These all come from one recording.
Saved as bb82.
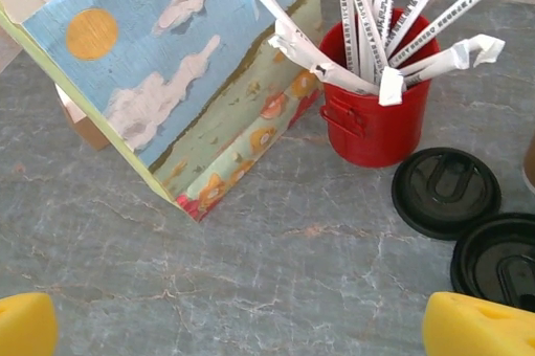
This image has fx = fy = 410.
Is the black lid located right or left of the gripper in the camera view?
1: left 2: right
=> 2
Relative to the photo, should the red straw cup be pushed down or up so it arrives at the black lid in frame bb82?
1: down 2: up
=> 1
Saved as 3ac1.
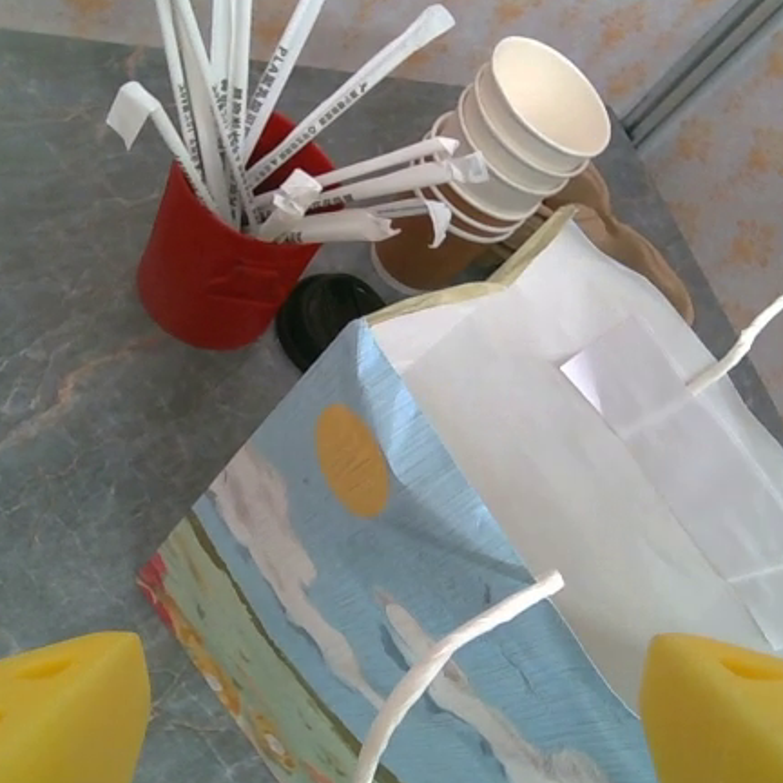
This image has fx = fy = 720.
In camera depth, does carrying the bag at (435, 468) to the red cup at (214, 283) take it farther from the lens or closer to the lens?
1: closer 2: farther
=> 2
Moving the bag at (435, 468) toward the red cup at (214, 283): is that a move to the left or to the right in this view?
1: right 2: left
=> 2
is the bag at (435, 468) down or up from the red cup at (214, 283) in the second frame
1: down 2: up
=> 1
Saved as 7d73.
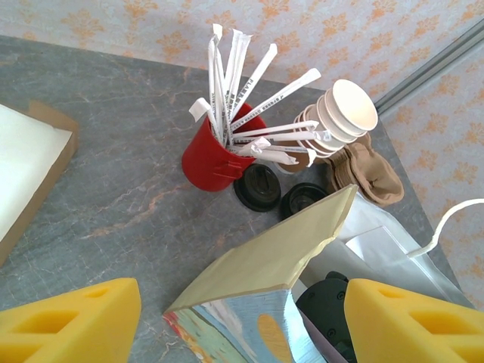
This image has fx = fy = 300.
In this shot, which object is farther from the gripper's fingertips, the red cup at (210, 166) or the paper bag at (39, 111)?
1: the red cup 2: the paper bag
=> 2
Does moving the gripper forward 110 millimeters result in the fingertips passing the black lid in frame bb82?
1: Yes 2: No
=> 2
